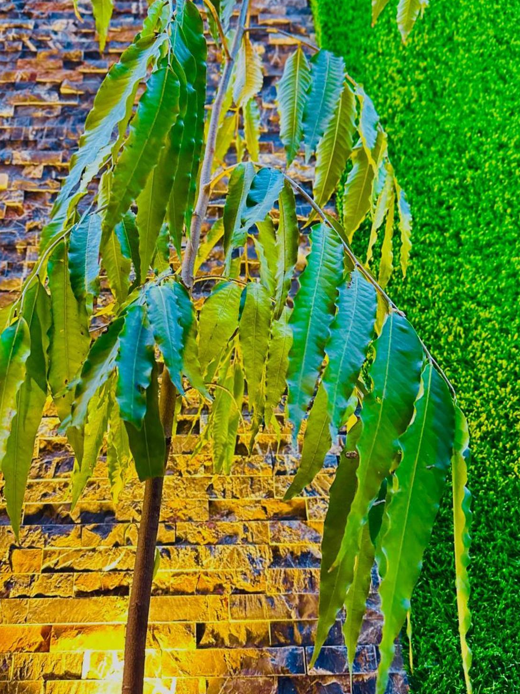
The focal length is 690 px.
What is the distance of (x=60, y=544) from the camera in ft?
5.23

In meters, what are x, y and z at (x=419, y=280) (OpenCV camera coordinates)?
(0.47, -0.20, 2.05)

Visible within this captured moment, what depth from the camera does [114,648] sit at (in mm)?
1494

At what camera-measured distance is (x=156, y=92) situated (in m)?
0.65

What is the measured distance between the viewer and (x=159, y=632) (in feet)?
4.99

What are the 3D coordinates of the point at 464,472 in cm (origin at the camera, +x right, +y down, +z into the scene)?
(18, 11, 62)

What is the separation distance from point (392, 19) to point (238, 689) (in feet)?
7.22

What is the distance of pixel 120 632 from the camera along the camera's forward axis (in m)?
1.51

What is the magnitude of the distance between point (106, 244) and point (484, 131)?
1855 millimetres

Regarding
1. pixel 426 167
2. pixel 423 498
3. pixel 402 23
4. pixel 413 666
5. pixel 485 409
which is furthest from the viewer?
pixel 426 167

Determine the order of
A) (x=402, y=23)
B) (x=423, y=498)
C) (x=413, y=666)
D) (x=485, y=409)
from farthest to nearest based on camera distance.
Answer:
(x=485, y=409)
(x=413, y=666)
(x=402, y=23)
(x=423, y=498)

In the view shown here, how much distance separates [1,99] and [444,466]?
2.10m

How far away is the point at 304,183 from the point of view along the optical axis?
2.16 meters

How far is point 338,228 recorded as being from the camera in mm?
776

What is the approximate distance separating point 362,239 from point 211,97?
2.30ft

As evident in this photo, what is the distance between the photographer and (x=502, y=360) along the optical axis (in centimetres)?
195

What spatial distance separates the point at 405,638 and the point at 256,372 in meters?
1.13

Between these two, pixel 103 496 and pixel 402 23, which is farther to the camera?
pixel 103 496

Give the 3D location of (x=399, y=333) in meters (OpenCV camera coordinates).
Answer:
(0.13, -0.01, 0.64)

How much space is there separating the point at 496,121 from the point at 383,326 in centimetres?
201

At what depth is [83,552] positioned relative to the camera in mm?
1590

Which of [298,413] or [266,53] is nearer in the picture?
[298,413]

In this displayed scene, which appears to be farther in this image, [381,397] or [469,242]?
[469,242]
